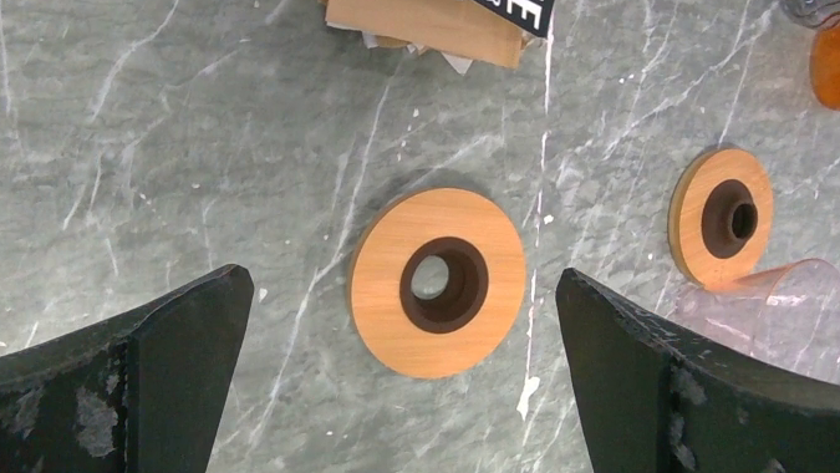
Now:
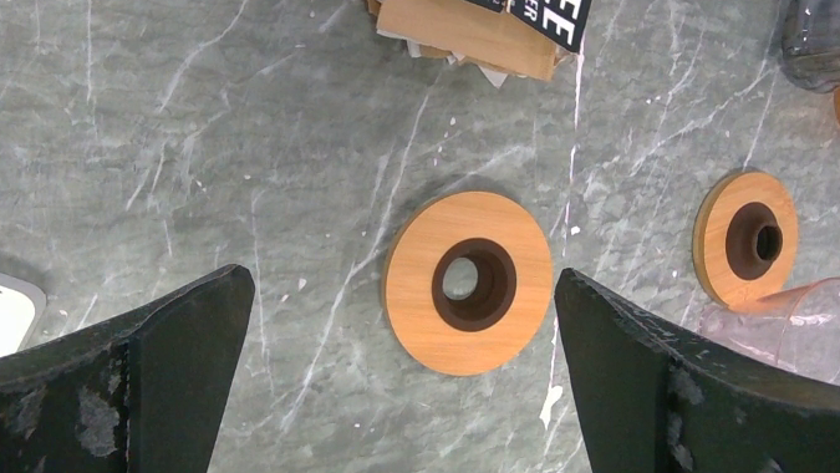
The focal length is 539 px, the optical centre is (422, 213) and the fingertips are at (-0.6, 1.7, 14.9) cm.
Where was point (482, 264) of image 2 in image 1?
[452, 262]
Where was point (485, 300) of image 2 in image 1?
[457, 299]
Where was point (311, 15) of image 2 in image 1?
[256, 5]
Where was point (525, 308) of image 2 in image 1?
[499, 305]
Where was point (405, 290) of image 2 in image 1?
[371, 296]
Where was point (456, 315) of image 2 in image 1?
[426, 318]
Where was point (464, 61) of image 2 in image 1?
[425, 50]
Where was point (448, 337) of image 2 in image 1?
[419, 341]
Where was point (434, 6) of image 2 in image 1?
out of view
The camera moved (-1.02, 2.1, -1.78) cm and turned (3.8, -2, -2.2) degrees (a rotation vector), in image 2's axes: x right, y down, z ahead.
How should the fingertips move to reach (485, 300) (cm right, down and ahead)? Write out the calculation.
Same point in image 1: (457, 299)
Lens distortion: small
With the camera's turn undone = (457, 299) rotated by (-3.8, 2, 2.2) degrees = (472, 338)
Shift in y = 338 - 300 = 38 px
Pixels from centre = 338 - 213 = 125 px
Depth = (focal length × move down - pixels from centre × move ahead) / shift = (539 × 2.1 - 125 × (-1.78)) / 38 = (1131.9 - (-222.5)) / 38 = 1354.4 / 38 = 35.6 cm
Right of the camera = (x - centre x) × depth / focal length = (485 - 422) × 35.6 / 539 = 4.2 cm
Down from the camera = (y - centre y) × depth / focal length = (300 - 213) × 35.6 / 539 = 5.7 cm
Offset = (right, down, depth) - fingertips = (4.2, 5.7, 35.6) - (-0.6, 1.7, 14.9) = (4.8, 4.0, 20.7) cm
Between the fingers? no
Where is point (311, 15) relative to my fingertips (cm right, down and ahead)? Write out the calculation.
Same point in image 1: (256, 5)
Lens distortion: small
With the camera's turn undone = (256, 5) rotated by (-3.8, 2, 2.2) degrees = (287, 41)
Shift in y = 41 - 15 = 26 px
Pixels from centre = 41 - 213 = -172 px
Depth = (focal length × move down - pixels from centre × move ahead) / shift = (539 × 2.1 - (-172) × (-1.78)) / 26 = (1131.9 - 306.16) / 26 = 825.74 / 26 = 31.8 cm
Right of the camera = (x - centre x) × depth / focal length = (311 - 422) × 31.8 / 539 = -6.5 cm
Down from the camera = (y - centre y) × depth / focal length = (15 - 213) × 31.8 / 539 = -11.7 cm
Offset = (right, down, depth) - fingertips = (-6.5, -11.7, 31.8) - (-0.6, 1.7, 14.9) = (-5.9, -13.4, 16.9) cm
Between the fingers? no
